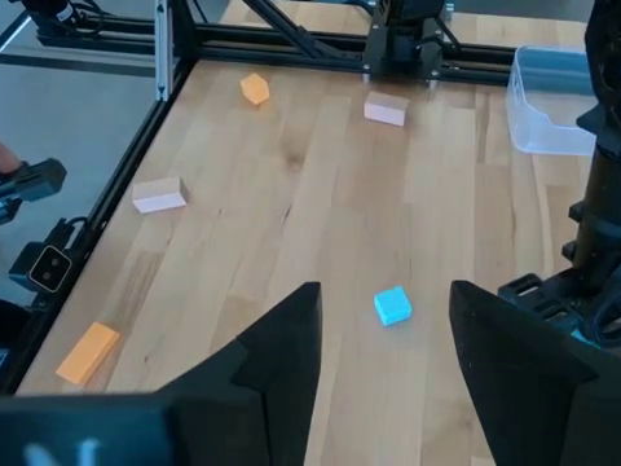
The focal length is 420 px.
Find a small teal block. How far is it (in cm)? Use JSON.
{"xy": [393, 306], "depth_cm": 45.3}
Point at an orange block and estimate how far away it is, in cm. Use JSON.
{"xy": [88, 354], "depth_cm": 45.0}
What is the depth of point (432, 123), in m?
0.628
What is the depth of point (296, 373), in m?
0.074
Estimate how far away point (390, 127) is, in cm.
62.6
